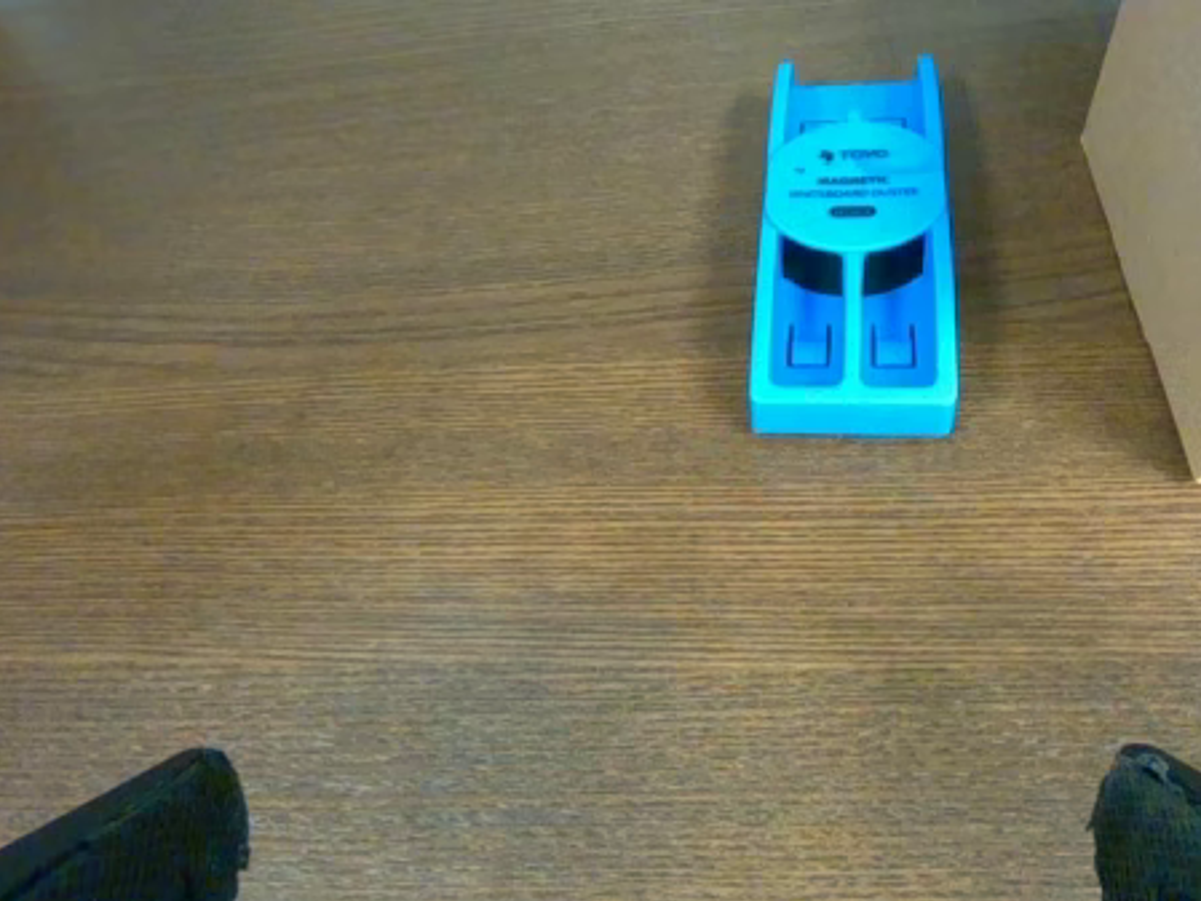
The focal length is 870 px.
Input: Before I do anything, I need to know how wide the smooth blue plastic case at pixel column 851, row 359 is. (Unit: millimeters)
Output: 52 millimetres.
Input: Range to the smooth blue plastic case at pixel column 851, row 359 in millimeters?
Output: 223 millimetres.
